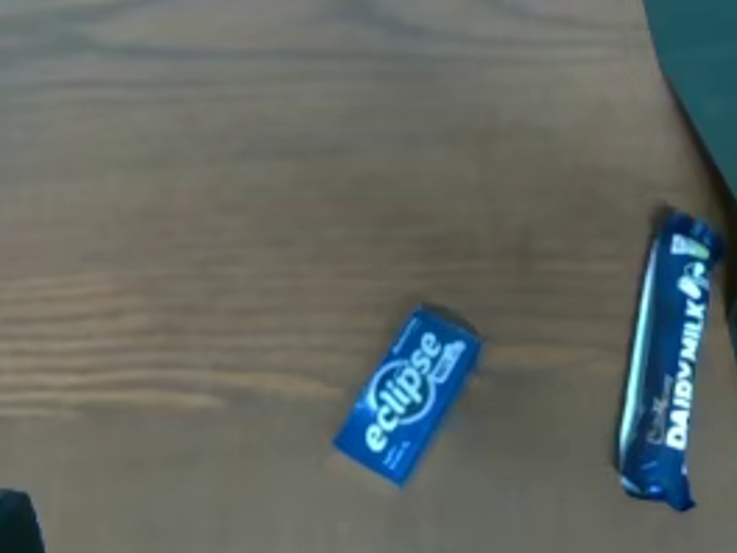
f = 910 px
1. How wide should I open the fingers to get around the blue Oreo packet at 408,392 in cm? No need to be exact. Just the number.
4
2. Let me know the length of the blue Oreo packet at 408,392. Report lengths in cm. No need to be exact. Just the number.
8
